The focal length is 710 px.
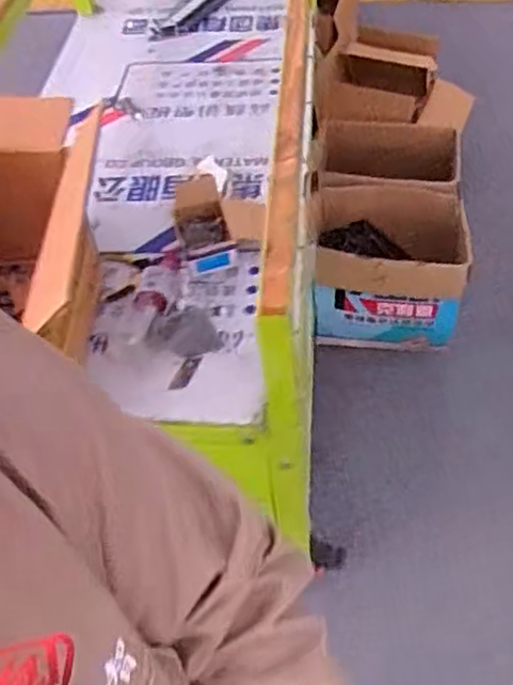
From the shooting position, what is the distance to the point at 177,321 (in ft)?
3.628

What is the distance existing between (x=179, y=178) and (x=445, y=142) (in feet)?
2.919

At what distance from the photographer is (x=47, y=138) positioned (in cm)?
103.7

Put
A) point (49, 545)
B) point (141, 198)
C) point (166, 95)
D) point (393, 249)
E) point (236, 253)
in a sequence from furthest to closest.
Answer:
point (393, 249) > point (166, 95) > point (141, 198) > point (236, 253) > point (49, 545)

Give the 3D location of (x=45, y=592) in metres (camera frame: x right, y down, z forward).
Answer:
(-0.068, 0.081, 0.239)

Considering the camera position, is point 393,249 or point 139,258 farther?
point 393,249

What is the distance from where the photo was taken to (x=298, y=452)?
1.046 metres

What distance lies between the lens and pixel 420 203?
1651 mm

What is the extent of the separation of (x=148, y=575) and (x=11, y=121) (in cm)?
89.0

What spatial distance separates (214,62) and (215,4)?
0.651ft

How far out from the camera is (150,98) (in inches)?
58.05

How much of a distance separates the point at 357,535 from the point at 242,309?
0.721 meters

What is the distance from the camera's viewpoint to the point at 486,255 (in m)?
2.130

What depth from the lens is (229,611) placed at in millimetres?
339

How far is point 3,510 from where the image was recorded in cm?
22.6

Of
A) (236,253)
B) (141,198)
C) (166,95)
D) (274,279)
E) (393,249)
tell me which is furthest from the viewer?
(393,249)

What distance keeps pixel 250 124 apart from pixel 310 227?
1.461 ft

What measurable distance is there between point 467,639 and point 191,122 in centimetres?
115.9

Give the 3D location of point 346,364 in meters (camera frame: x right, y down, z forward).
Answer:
(0.229, 0.055, 1.828)

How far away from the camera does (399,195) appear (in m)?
1.660

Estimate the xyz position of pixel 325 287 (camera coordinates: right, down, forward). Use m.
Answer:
(0.164, -0.130, 1.676)

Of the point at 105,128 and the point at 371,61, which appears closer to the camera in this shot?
the point at 105,128

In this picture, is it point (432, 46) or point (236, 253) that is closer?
point (236, 253)
